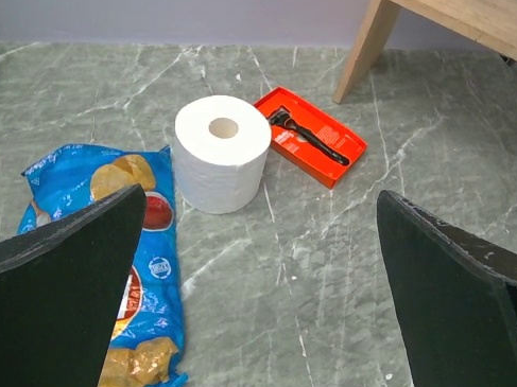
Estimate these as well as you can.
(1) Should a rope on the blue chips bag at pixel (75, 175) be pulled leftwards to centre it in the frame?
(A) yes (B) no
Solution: B
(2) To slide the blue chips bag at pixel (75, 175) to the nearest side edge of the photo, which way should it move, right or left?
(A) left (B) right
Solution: A
